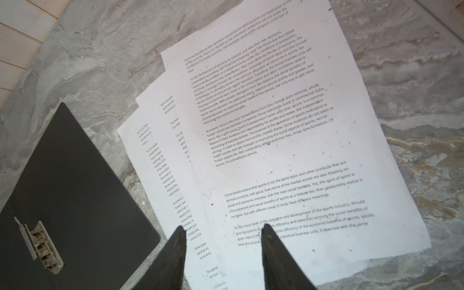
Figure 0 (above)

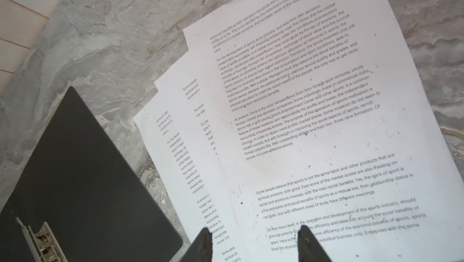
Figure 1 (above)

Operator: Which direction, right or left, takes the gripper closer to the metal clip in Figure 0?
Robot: left
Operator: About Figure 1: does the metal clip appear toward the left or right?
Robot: left
